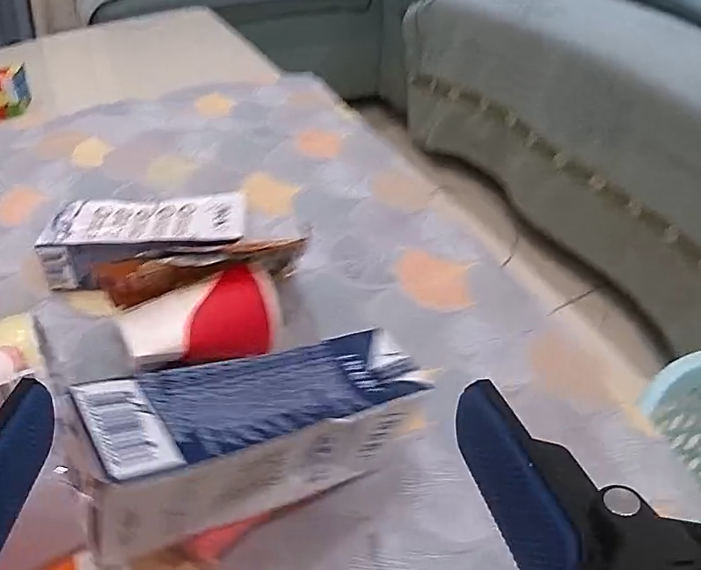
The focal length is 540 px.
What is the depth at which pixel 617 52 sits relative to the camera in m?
0.743

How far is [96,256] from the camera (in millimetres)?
298

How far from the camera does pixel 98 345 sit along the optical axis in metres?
0.280

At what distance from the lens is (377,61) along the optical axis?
1373mm

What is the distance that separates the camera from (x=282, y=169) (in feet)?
1.410

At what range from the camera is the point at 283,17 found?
118.1cm

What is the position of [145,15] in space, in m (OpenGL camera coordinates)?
(-0.405, 0.553, -0.954)

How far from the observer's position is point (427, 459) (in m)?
0.238

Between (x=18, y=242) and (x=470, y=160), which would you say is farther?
(x=470, y=160)

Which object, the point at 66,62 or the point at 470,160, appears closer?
the point at 66,62

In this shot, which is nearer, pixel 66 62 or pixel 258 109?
pixel 258 109

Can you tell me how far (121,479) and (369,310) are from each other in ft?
0.662

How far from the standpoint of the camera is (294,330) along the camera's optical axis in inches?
11.71

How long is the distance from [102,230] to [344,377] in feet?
0.639

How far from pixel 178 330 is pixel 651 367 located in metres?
0.818

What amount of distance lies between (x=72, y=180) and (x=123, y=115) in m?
0.127

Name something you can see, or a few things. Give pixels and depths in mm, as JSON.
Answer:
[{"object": "teal sofa", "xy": [655, 114], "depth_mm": 688}, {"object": "blue-white carton", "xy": [242, 430], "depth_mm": 157}]

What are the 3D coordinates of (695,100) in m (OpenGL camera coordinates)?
(0.507, 0.245, -0.631)
